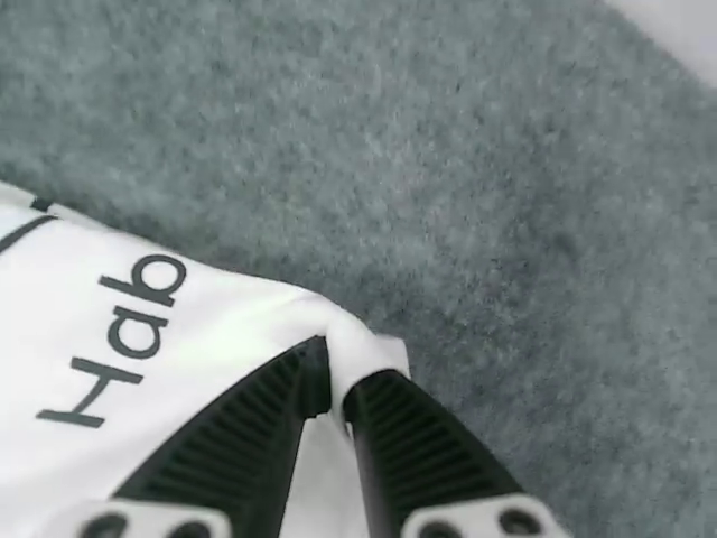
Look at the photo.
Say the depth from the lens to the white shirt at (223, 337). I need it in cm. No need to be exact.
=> Measured from the camera, the white shirt at (223, 337) is 14 cm away.
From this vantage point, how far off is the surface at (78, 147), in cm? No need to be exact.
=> The camera is separated from the surface at (78, 147) by 15 cm.
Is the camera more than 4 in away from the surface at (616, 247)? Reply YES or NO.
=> YES
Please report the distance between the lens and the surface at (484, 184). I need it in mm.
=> The depth of the surface at (484, 184) is 178 mm.
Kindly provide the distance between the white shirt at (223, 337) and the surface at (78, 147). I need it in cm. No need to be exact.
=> The white shirt at (223, 337) and the surface at (78, 147) sit about 7 cm from each other.
